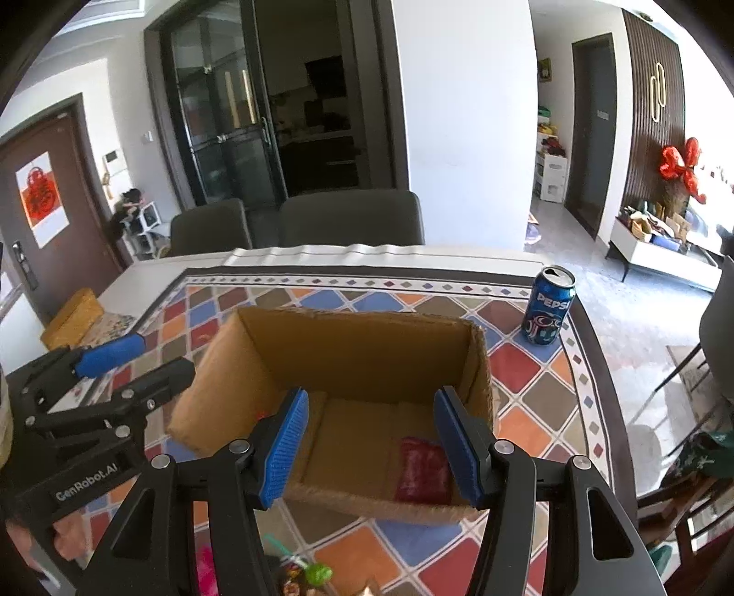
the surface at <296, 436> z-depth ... 10 cm
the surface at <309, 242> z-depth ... 69 cm
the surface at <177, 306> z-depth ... 55 cm
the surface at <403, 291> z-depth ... 50 cm
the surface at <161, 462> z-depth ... 6 cm
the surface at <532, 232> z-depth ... 159 cm
